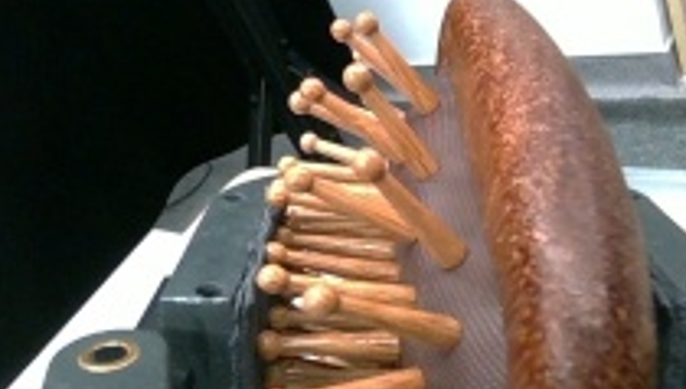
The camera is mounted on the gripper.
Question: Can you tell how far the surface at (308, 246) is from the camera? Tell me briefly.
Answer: Measured from the camera, the surface at (308, 246) is 10.5 centimeters away.

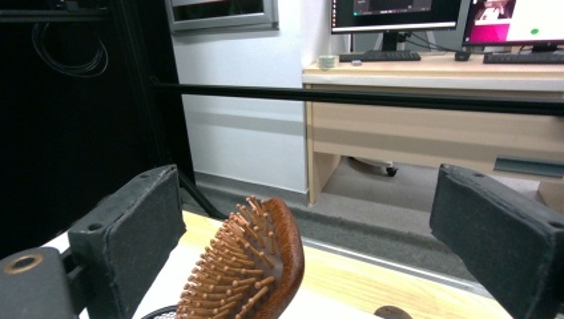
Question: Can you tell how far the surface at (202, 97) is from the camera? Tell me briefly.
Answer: Measured from the camera, the surface at (202, 97) is 162.9 centimeters away.

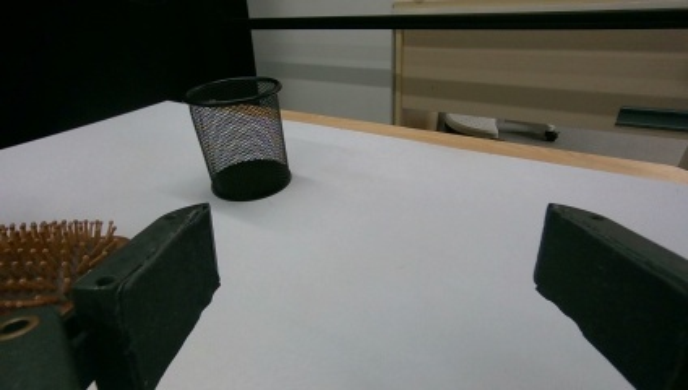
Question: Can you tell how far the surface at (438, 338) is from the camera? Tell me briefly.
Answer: Measured from the camera, the surface at (438, 338) is 19.5 centimeters away.

